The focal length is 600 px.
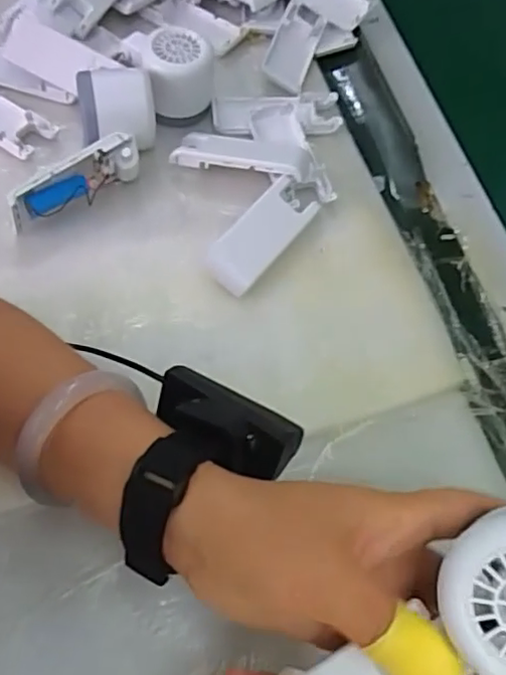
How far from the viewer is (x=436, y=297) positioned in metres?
0.446

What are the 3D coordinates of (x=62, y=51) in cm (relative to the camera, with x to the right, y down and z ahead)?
(-15.8, -23.5, 49.6)

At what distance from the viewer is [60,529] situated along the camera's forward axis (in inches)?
13.03

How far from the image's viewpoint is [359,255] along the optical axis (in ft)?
1.435

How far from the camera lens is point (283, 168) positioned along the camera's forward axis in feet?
1.493

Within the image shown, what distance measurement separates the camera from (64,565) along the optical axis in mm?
324

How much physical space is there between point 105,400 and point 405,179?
0.329 meters

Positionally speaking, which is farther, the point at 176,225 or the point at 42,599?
the point at 176,225

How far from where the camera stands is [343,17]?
1.899ft

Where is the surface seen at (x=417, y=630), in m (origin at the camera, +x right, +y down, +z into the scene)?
(0.057, 0.102, 0.212)

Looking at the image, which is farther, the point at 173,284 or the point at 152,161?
the point at 152,161

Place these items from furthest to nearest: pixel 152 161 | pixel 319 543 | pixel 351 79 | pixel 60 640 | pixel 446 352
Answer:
pixel 351 79 > pixel 152 161 > pixel 446 352 > pixel 60 640 > pixel 319 543

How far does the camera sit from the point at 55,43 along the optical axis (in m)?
0.499

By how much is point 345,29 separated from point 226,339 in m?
0.346

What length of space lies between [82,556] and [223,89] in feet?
1.290

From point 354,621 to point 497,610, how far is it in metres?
0.047

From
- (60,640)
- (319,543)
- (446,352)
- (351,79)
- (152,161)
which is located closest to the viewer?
(319,543)

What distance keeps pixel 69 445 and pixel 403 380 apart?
0.739ft

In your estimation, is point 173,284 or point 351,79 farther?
point 351,79

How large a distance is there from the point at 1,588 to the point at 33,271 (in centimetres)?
21.3

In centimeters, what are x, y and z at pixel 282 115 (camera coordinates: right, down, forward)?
(2.2, -18.1, 50.4)

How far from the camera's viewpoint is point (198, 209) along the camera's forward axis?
17.84 inches

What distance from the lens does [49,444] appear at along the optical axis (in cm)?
26.7
